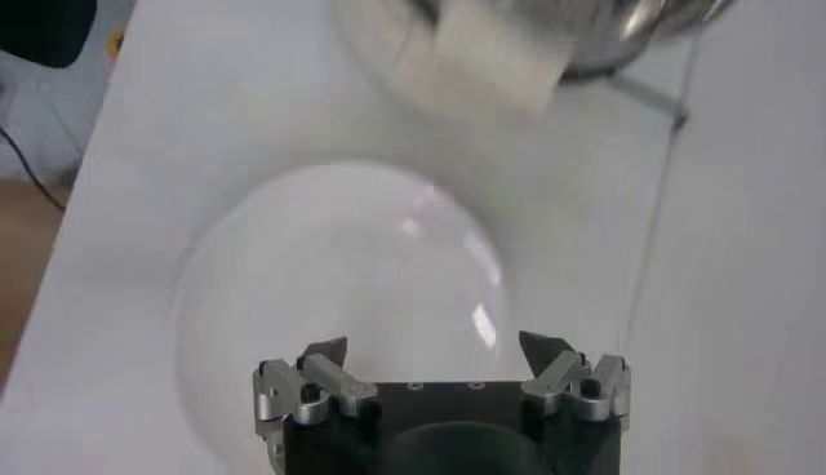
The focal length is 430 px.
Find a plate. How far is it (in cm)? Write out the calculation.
Position in the image: (349, 254)
Edge pixels: (177, 367), (483, 233)
Span in the image = √((483 − 177)² + (367 − 233)²) = 334 px
Real span ≈ 29.8 cm
Distance = focal length × real span ÷ span in the image = 430 × 29.8 ÷ 334 = 38.4 cm
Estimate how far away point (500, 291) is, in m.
0.43
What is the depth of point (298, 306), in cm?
39.2
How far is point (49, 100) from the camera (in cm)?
75.6
